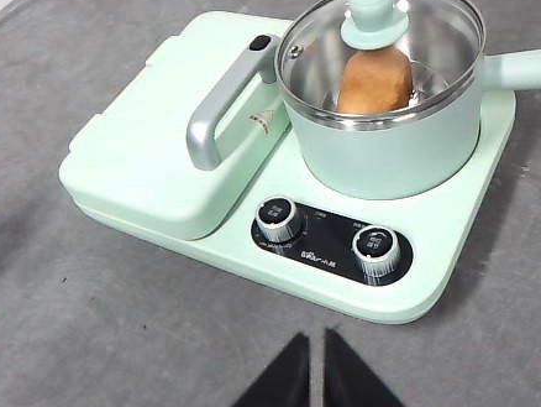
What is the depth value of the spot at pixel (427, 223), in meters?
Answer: Somewhere near 0.411 meters.
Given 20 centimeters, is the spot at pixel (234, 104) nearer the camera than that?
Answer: no
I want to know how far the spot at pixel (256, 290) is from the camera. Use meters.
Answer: It's 0.481 meters away.
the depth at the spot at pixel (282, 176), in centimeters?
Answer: 47.9 centimeters, roughly.
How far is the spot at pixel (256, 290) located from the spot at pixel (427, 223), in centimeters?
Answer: My estimate is 16.0 centimeters.
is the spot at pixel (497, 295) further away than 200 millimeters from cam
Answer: yes
